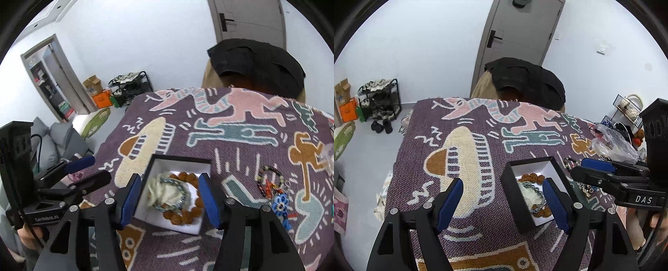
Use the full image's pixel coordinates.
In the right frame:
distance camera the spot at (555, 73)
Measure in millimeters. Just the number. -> 1293
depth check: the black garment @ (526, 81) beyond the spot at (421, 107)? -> Yep.
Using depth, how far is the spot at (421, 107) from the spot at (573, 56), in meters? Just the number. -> 1.472
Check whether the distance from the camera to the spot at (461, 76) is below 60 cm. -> Nope.
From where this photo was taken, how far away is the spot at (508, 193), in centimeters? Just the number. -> 21.2
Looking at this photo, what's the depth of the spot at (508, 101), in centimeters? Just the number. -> 43.9
